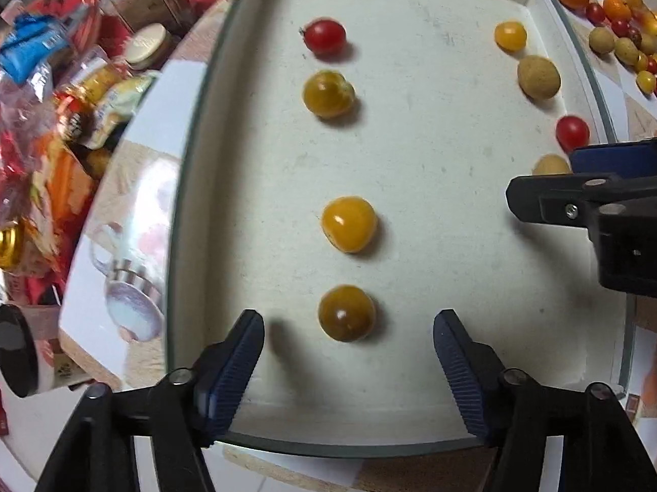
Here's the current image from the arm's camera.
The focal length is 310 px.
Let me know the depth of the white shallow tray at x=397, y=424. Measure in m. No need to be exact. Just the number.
0.12
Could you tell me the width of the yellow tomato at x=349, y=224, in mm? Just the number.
23
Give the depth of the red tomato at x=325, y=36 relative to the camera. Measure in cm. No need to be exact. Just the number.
14
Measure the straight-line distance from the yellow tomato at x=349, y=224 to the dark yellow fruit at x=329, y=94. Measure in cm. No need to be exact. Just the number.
6
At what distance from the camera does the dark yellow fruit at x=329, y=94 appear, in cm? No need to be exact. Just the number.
13
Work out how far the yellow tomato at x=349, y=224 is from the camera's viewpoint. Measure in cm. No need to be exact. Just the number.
12
